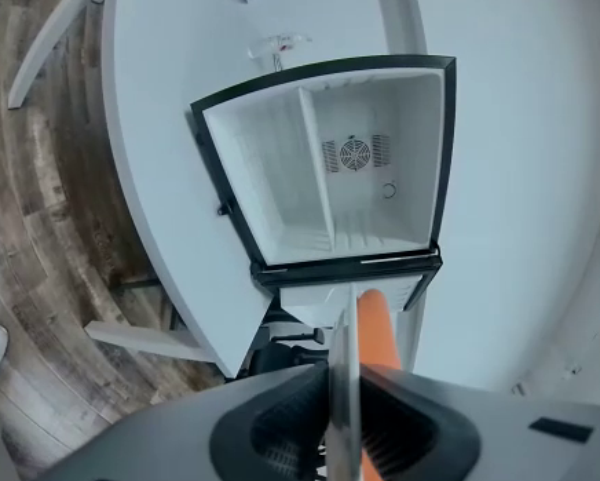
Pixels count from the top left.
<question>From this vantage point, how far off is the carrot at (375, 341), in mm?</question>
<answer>Approximately 122mm</answer>
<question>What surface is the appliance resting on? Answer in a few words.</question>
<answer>A white tabletop</answer>
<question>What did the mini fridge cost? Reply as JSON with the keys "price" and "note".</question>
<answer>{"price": null, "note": "The price can't be told from the photo."}</answer>
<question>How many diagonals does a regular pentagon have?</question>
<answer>A regular pentagon has five diagonals.</answer>
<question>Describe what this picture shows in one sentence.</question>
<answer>A gripper with dark fingers holds a long orange object in front of a small open fridge with an empty white interior and a black frame, which sits on a white table above a wood-look floor.</answer>
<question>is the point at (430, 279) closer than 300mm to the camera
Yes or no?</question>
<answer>No</answer>
